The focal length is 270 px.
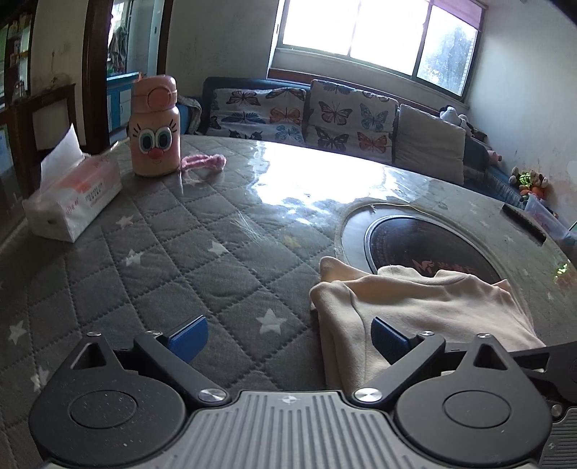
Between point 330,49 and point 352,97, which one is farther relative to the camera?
point 330,49

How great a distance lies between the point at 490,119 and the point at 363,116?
5.099 feet

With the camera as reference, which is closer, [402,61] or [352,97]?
[352,97]

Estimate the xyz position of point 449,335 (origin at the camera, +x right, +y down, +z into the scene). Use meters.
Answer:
(0.139, 0.072, 0.198)

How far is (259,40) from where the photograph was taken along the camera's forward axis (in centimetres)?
145.6

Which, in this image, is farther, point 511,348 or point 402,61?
point 402,61

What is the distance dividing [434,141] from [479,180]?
0.609 m

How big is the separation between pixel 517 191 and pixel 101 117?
3.646 meters

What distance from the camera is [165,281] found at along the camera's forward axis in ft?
0.731

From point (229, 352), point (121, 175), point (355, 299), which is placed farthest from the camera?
point (121, 175)

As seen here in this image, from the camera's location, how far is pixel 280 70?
177.4 centimetres

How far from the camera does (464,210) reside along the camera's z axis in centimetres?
48.3

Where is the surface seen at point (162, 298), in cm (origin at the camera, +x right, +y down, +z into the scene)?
(-10.9, 3.8, 20.9)

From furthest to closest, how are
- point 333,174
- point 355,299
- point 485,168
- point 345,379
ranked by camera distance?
point 485,168, point 333,174, point 355,299, point 345,379

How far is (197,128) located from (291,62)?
126.4 centimetres

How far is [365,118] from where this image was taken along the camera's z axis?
1.588 meters

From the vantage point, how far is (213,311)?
20.9 cm

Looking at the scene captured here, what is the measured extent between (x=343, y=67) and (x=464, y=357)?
2700mm

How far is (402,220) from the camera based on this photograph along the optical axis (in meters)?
0.390

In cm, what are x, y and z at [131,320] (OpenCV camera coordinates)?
(-12.9, 5.4, 18.5)

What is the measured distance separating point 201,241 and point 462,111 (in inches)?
125.66

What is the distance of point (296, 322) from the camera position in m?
0.215

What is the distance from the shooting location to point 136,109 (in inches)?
11.61
